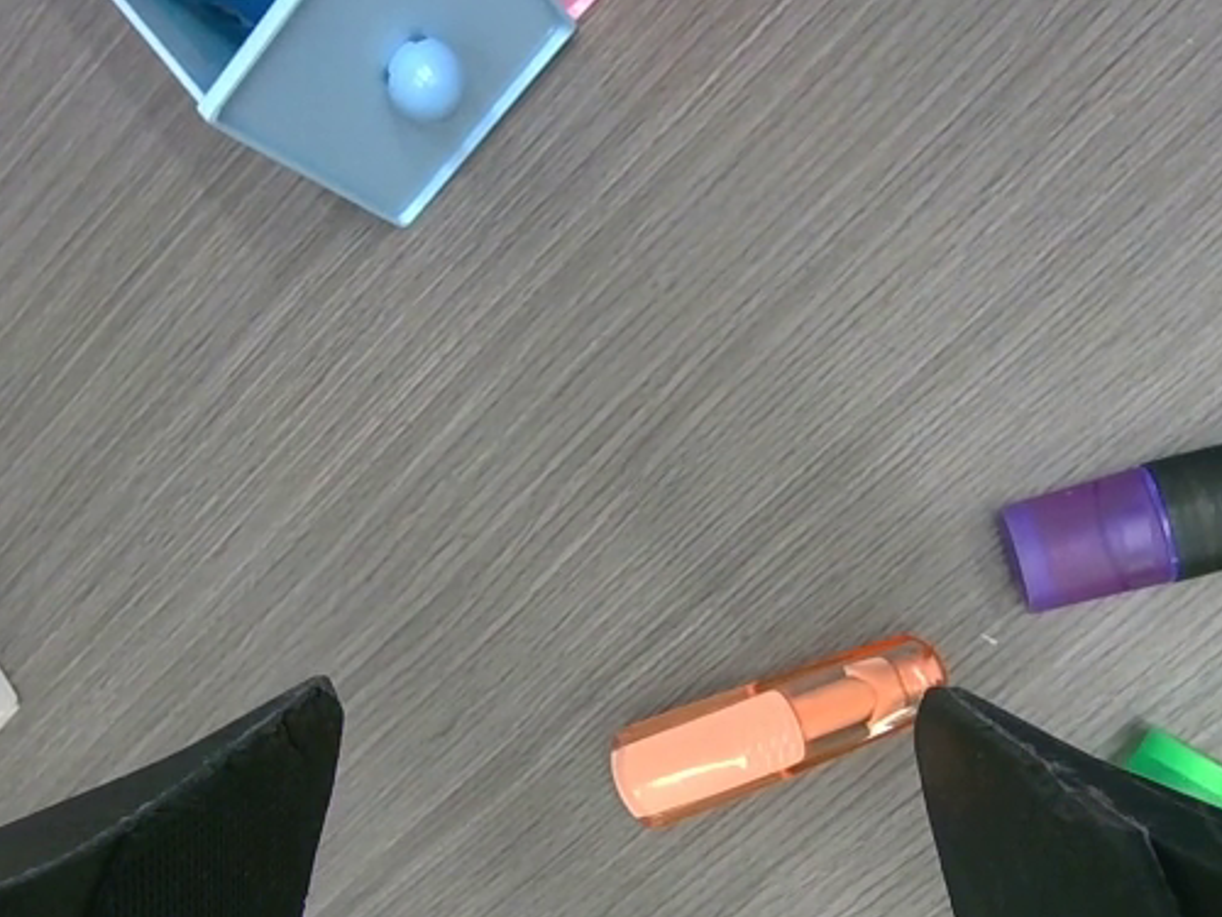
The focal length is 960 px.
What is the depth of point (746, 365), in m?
0.248
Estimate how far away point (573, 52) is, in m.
0.261
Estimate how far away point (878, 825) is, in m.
0.238
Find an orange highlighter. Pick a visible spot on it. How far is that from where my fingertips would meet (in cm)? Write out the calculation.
Where the fingertips would meet: pixel (637, 705), depth ≈ 14.9 cm
Orange highlighter: pixel (775, 729), depth ≈ 23.1 cm
Ahead = object depth − fingertip depth = 23.1 − 14.9 = 8.2 cm
Right of the fingertips ≈ 3.1 cm
Down from the fingertips ≈ 1.6 cm
Distance = √(ahead² + right² + down²) = √(8.2² + 3.1² + 1.6²) = 8.9 cm
